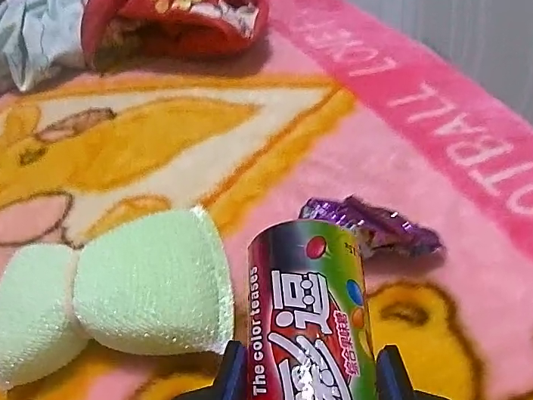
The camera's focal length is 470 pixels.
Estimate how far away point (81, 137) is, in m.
0.362
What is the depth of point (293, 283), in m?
0.121
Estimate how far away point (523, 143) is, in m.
0.313
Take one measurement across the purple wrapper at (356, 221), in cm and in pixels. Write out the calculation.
Actual span ~ 6.7 cm
Edge pixels: (312, 198), (419, 256)
Apparent span = sqrt((419 - 312)**2 + (256 - 198)**2) = 122 px
